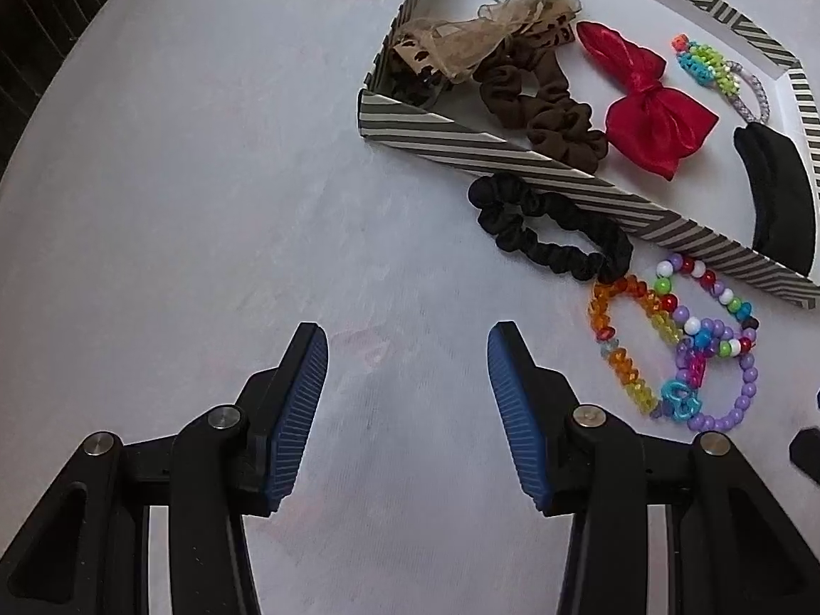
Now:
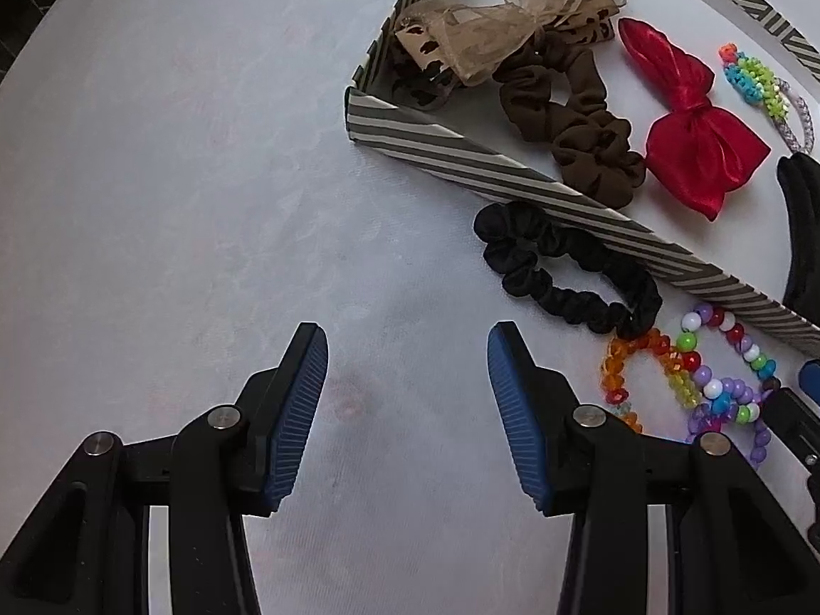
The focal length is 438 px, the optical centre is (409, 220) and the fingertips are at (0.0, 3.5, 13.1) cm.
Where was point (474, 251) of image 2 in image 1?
[470, 218]
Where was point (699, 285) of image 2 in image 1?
[665, 235]
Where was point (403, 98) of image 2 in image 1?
[402, 99]
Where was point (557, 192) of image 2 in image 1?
[534, 160]
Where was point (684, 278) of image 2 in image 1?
[651, 229]
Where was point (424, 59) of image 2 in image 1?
[418, 65]
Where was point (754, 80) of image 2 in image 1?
[706, 64]
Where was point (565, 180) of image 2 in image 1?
[540, 152]
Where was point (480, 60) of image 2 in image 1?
[462, 63]
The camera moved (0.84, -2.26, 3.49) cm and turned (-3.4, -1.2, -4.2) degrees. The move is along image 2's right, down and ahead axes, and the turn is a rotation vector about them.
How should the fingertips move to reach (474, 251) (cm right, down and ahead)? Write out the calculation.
Same point in image 1: (470, 218)
Lens distortion: small
Without the rotation = (470, 218) rotated by (3.4, 1.2, 4.2) degrees = (480, 197)
Parallax in y = 197 - 251 = -54 px
Pixels from centre = 197 - 220 = -23 px
Depth = (focal length * move down - pixels from centre * move ahead) / parallax = (438 * (-2.26) - (-23) * 3.49) / (-54) = (-989.88 - (-80.27)) / (-54) = -909.61 / (-54) = 16.8 cm
Right of the camera = (x - centre x) * depth / focal length = (474 - 409) * 16.8 / 438 = 2.5 cm
Down from the camera = (y - centre y) * depth / focal length = (251 - 220) * 16.8 / 438 = 1.2 cm
From the fingertips = (right, down, depth) - fingertips = (2.5, 1.2, 16.8) - (0.0, 3.5, 13.1) = (2.5, -2.3, 3.7) cm
Is that point where the fingertips would close? no
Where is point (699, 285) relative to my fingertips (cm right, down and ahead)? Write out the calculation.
Same point in image 1: (665, 235)
Lens distortion: too large to triangulate
Estimated depth ≈ 15.5 cm
Right of the camera ≈ 12.3 cm
Down from the camera ≈ 2.8 cm
From the fingertips = (right, down, depth) - fingertips = (12.3, 2.8, 15.5) - (0.0, 3.5, 13.1) = (12.3, -0.7, 2.4) cm
Is that point where the fingertips would close? no
